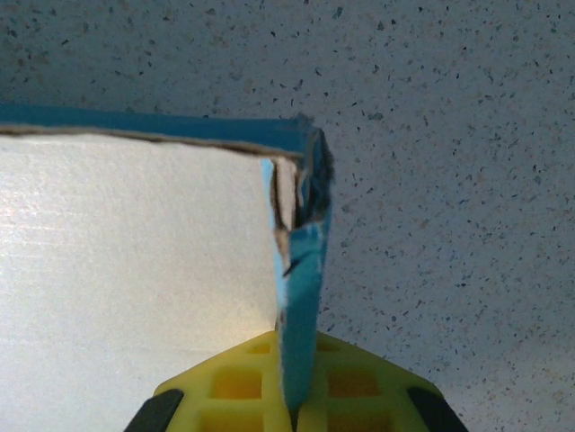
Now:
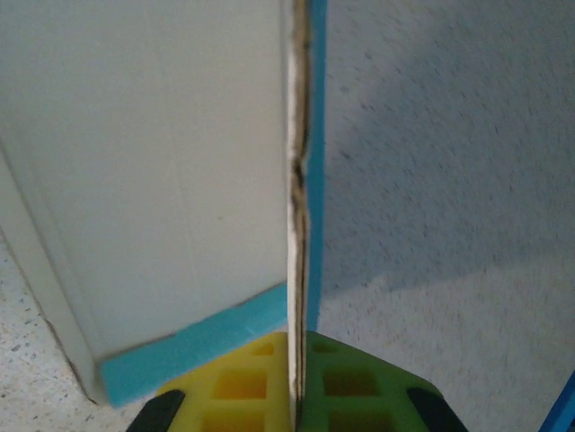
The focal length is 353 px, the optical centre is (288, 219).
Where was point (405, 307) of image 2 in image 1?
[532, 290]
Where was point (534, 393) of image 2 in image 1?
out of view
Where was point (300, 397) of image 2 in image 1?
on the gripper
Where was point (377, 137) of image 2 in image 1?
[418, 65]
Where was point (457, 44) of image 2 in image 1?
out of view
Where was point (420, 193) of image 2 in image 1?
[512, 122]
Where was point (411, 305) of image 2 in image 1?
[541, 284]
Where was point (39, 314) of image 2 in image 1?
out of view
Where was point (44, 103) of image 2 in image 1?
out of view
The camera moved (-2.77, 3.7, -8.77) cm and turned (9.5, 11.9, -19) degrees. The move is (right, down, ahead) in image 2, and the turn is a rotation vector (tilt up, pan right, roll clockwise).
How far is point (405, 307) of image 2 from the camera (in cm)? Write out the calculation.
In image 1: (532, 290)
Lens distortion: small
With the camera's turn undone = (532, 290) rotated by (-9.5, -11.9, 19) degrees = (406, 404)
Shift in y = 404 - 307 = 97 px
Pixels from centre = 404 - 219 = 185 px
Depth = (focal length * move down - pixels from centre * move ahead) / shift = (353 * 3.7 - 185 * (-8.77)) / 97 = (1306.1 - (-1622.45)) / 97 = 2928.55 / 97 = 30.2 cm
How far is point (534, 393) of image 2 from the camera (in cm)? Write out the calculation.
In image 1: out of view, so can't triangulate
Depth: about 38.5 cm
